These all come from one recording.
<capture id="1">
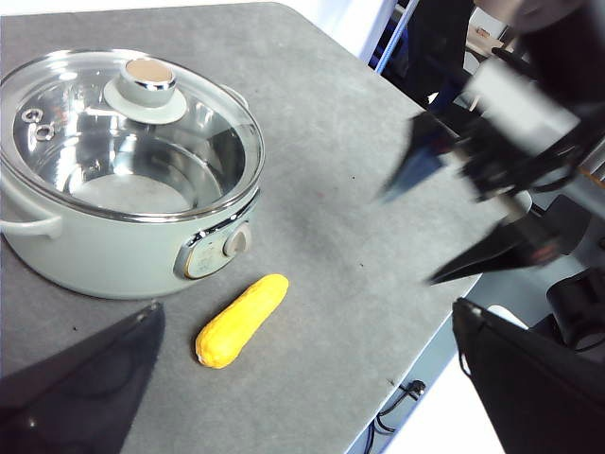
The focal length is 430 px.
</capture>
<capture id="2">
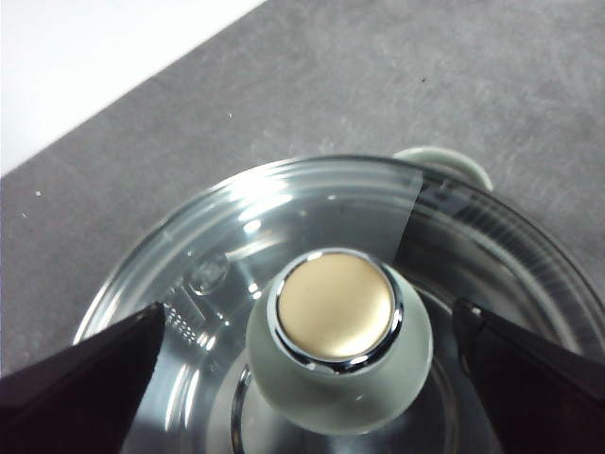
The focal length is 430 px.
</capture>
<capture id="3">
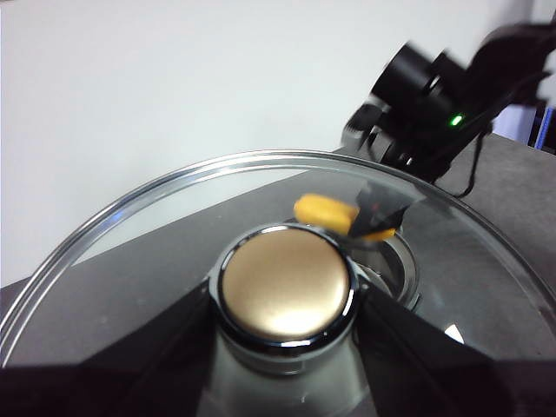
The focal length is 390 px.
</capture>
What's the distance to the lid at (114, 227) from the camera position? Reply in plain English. Estimated at 195 millimetres.
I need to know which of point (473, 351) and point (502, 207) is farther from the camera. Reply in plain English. The more distant is point (502, 207).
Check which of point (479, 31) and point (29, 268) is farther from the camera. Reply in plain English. It's point (479, 31).
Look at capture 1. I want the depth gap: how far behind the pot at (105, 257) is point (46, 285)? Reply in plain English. Just about 58 millimetres.
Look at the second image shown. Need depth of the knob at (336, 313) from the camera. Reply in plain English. It's roughly 144 millimetres from the lens.
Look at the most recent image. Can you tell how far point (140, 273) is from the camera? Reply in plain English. Roughly 753 millimetres from the viewpoint.
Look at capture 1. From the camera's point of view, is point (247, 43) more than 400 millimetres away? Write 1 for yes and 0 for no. 1
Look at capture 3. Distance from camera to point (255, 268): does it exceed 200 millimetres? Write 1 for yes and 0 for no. 0
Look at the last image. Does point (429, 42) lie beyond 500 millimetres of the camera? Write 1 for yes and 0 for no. 1
